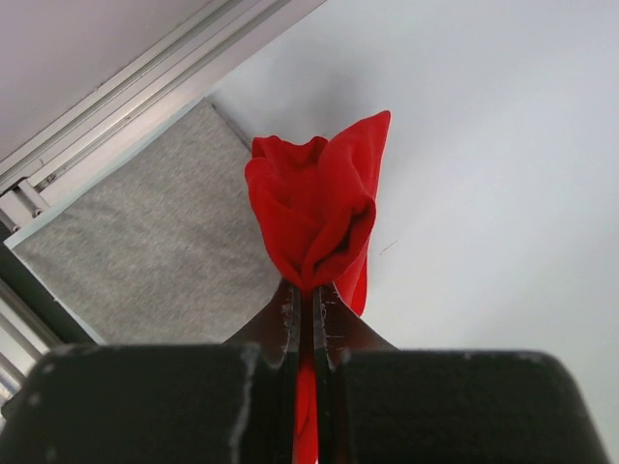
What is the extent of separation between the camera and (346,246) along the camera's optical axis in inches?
5.25

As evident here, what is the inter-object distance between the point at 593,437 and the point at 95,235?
415 millimetres

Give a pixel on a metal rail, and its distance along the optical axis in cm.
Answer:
(145, 72), 38.3 cm

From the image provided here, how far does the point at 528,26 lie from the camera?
1.285 ft

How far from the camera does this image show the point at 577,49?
40.0cm

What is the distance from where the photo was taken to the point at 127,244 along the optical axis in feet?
1.223

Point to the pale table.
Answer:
(484, 193)

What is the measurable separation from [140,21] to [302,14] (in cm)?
15.3

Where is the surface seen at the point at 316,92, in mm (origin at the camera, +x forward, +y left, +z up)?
(381, -4, 144)

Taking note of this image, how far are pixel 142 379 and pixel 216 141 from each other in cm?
34.7

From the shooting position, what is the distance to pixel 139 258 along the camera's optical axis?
1.230 ft

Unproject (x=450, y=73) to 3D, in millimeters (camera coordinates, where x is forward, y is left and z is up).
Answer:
(391, -143, 168)

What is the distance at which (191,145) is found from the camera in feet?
1.171

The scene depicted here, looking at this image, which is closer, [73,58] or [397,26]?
[73,58]

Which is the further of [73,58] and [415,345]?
[415,345]

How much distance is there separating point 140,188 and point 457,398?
15.04 inches

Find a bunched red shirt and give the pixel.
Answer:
[313,217]

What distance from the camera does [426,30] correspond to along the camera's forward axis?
38.2 centimetres

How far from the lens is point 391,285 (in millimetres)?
421

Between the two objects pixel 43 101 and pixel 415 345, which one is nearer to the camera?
pixel 43 101
